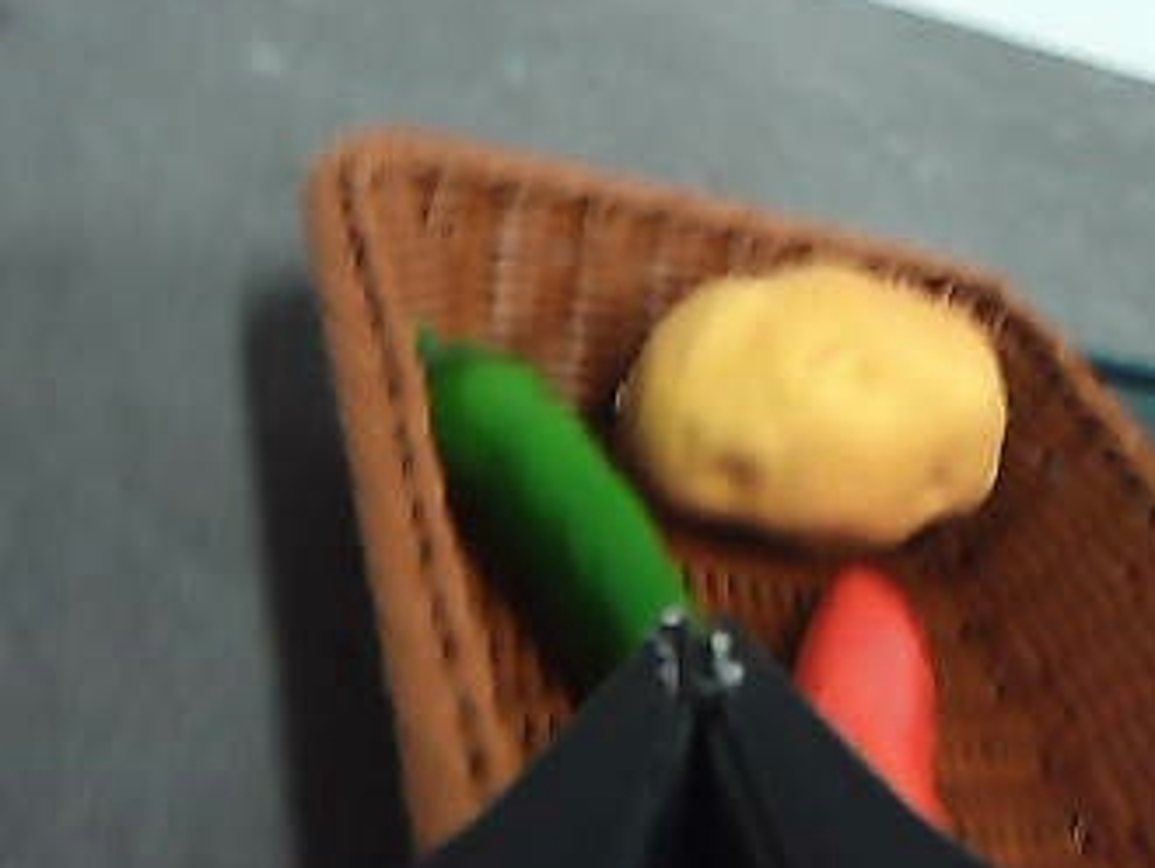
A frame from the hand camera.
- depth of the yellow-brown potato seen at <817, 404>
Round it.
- 13 in
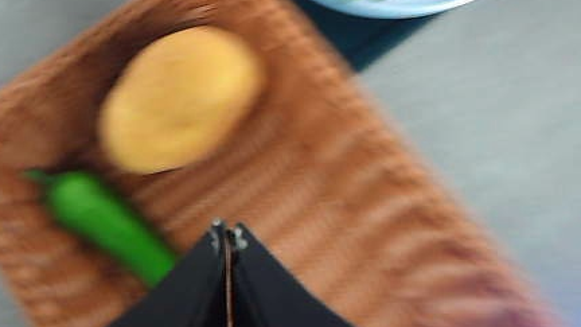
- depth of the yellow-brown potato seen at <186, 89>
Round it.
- 12 in
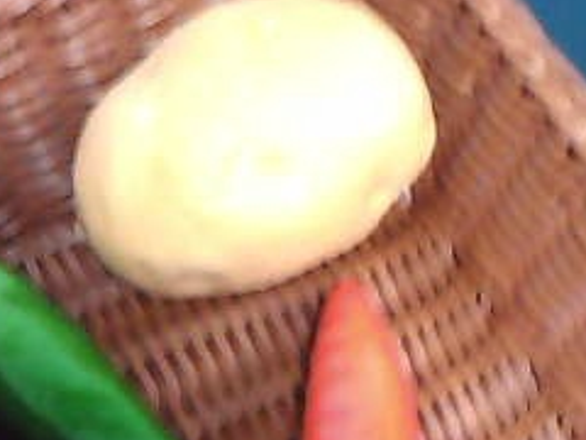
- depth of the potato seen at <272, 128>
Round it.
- 10 in
